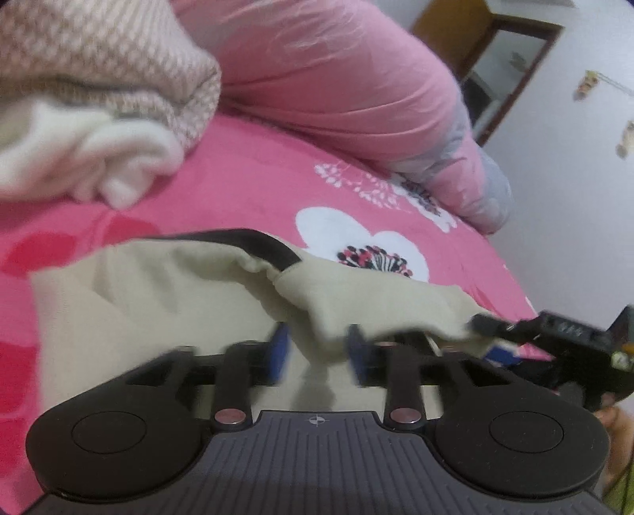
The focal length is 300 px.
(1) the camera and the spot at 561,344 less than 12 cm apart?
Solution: No
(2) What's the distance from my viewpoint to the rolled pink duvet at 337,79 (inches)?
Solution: Close to 14.4 in.
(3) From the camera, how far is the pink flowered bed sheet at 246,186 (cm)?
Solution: The pink flowered bed sheet at 246,186 sits about 29.0 cm away.
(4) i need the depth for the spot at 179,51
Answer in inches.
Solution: The camera is 7.8 in from the spot at 179,51.
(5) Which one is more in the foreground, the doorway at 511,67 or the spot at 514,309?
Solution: That's the spot at 514,309.
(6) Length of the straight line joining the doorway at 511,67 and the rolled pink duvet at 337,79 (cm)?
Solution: Roughly 256.9 cm in a straight line.
